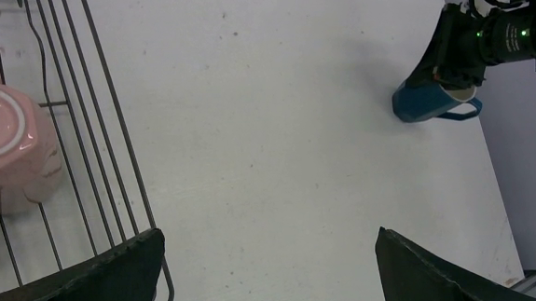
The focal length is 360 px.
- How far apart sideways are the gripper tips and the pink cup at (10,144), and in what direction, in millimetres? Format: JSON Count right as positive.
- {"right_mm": -161}
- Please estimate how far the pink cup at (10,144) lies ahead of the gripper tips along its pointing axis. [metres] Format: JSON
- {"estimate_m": 0.090}
